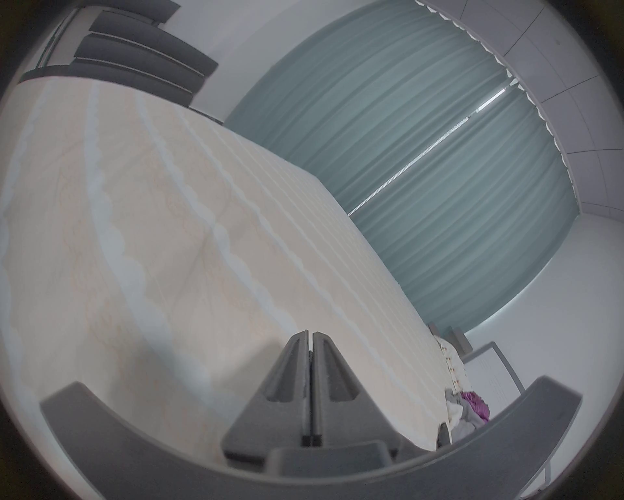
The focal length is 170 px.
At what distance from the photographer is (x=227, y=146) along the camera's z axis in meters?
0.258

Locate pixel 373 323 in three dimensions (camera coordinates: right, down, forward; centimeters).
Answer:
(10.8, 12.9, 27.2)

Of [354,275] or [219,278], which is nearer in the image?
[219,278]

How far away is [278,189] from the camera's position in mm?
320

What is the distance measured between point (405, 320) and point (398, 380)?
1.185 feet

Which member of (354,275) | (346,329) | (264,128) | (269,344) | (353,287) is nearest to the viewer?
(269,344)

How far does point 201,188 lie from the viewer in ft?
0.470

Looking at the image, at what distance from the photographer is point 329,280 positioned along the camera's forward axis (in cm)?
24.1

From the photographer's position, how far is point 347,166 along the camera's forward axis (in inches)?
50.45

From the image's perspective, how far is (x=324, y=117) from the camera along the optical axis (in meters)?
1.218

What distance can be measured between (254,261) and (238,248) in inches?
0.72

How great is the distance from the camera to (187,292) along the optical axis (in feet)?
0.268

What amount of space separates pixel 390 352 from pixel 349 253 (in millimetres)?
250

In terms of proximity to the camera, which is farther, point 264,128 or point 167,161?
point 264,128

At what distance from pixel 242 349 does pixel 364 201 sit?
138.4cm

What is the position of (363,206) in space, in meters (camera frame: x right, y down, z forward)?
(0.417, -0.357, 1.320)

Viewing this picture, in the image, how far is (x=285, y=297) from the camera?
14.8 cm

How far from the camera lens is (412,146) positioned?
107.6 centimetres

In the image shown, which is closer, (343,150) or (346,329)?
(346,329)

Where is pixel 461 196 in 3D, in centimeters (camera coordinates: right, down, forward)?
(120.1, -43.6, 104.1)

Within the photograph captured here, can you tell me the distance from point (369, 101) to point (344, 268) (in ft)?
5.031

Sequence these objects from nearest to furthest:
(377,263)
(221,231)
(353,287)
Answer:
(221,231) < (353,287) < (377,263)

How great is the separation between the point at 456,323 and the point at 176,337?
213.0 centimetres
